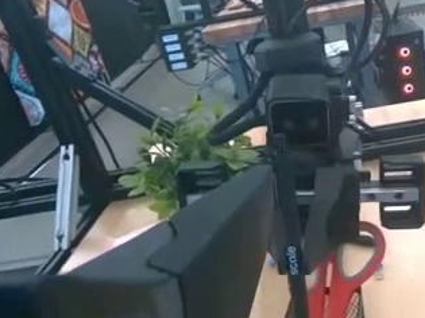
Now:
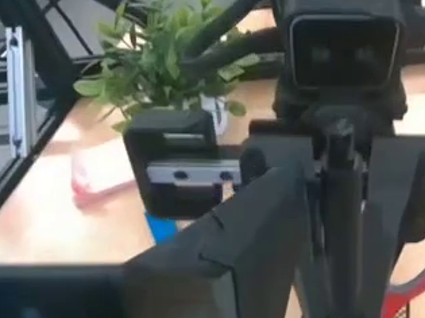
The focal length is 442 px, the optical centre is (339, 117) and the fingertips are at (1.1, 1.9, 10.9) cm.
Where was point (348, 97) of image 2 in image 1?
[304, 150]
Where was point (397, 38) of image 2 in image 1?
[328, 112]
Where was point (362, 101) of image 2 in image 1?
[312, 152]
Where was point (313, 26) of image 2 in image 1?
[282, 107]
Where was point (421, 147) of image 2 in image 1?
[345, 171]
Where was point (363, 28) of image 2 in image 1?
[309, 107]
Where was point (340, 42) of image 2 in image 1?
[298, 116]
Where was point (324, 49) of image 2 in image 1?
[290, 121]
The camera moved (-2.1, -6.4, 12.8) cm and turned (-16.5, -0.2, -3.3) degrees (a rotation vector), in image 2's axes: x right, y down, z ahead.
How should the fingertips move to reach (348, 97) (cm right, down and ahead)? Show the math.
Match in image 1: (304, 150)
Lens distortion: small
Corrected for the turn = (304, 150) rotated by (16.5, 0.2, 3.3) degrees = (307, 19)
Disparity in y = 19 - 97 = -78 px
Pixels from centre = 19 - 117 = -98 px
Depth = (focal length · move down - pixels from centre · move ahead) / disparity = (442 · (-6.4) - (-98) · 12.8) / (-78) = (-2828.8 - (-1254.4)) / (-78) = -1574.4 / (-78) = 20.2 cm
Right of the camera = (x - centre x) · depth / focal length = (348 - 339) · 20.2 / 442 = 0.4 cm
Down from the camera = (y - centre y) · depth / focal length = (97 - 117) · 20.2 / 442 = -0.9 cm
Offset = (right, down, depth) - fingertips = (0.4, -0.9, 20.2) - (1.1, 1.9, 10.9) = (-0.7, -2.8, 9.3) cm
Would the fingertips close on that exact spot? no
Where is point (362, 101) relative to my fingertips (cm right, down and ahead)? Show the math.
Match in image 1: (312, 152)
Lens distortion: small
Corrected for the turn = (312, 152) rotated by (16.5, 0.2, 3.3) degrees = (315, 22)
Disparity in y = 22 - 101 = -79 px
Pixels from centre = 22 - 117 = -95 px
Depth = (focal length · move down - pixels from centre · move ahead) / disparity = (442 · (-6.4) - (-95) · 12.8) / (-79) = (-2828.8 - (-1216)) / (-79) = -1612.8 / (-79) = 20.4 cm
Right of the camera = (x - centre x) · depth / focal length = (362 - 339) · 20.4 / 442 = 1.1 cm
Down from the camera = (y - centre y) · depth / focal length = (101 - 117) · 20.4 / 442 = -0.7 cm
Offset = (right, down, depth) - fingertips = (1.1, -0.7, 20.4) - (1.1, 1.9, 10.9) = (0.0, -2.6, 9.5) cm
Would the fingertips close on that exact spot? no
